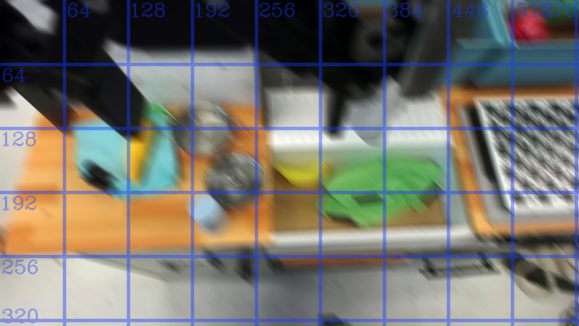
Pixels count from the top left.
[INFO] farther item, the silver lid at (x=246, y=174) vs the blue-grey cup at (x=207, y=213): the silver lid
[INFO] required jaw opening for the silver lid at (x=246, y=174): 9.9 centimeters
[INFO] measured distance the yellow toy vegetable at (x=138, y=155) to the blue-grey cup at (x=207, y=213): 15.6 centimeters
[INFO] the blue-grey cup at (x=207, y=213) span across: 4.0 centimeters
